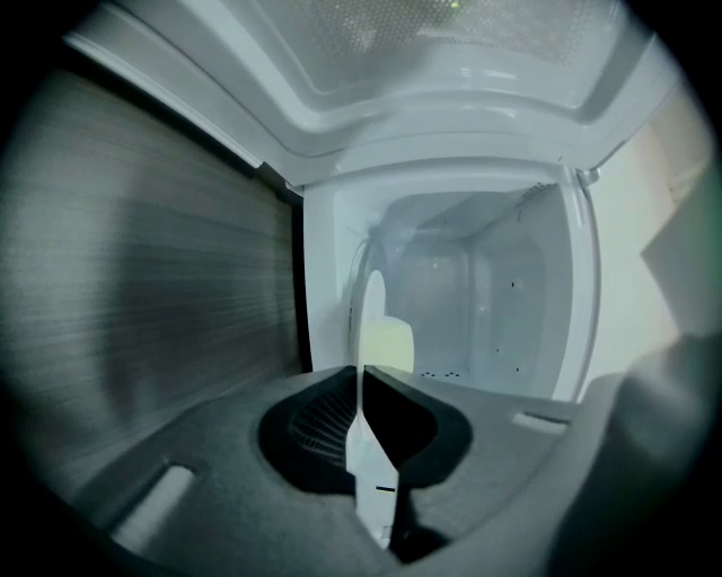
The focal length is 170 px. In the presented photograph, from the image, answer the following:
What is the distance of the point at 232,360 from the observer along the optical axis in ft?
0.278

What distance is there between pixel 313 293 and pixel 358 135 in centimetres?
10.9

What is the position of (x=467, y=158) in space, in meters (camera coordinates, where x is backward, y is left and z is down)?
(-0.084, -0.068, -0.083)

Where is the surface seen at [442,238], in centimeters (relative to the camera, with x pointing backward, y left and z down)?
(-31.8, -16.3, -9.8)

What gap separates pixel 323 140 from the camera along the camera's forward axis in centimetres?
7.7

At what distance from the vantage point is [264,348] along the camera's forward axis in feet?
0.360

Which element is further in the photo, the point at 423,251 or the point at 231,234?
the point at 423,251

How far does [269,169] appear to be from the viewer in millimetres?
95

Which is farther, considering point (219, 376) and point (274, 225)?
point (274, 225)

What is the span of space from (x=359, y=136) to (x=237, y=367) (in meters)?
0.155

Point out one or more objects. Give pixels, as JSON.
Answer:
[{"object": "dish", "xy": [370, 327]}]

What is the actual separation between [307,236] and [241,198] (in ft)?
0.179

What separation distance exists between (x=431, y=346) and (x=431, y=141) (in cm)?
36.0

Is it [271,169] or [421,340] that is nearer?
[271,169]

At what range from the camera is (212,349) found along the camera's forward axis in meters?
0.074

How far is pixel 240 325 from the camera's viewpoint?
3.68 inches

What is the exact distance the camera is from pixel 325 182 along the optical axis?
11.8 centimetres

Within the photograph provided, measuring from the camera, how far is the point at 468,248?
311 millimetres
